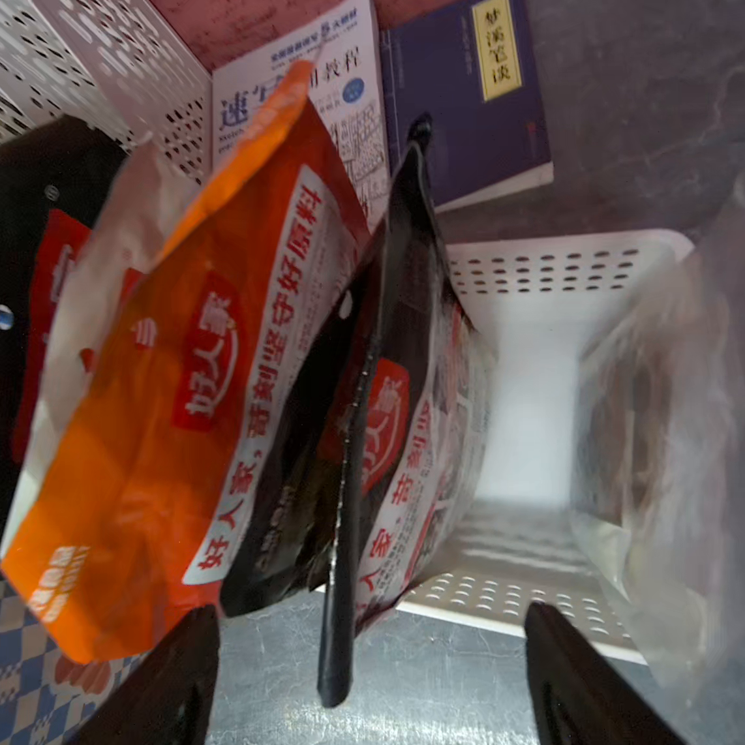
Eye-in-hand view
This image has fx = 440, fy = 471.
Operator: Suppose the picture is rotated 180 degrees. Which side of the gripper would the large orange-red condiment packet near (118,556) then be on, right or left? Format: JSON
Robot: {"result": "right"}
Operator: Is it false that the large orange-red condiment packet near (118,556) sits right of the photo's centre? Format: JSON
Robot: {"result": "yes"}
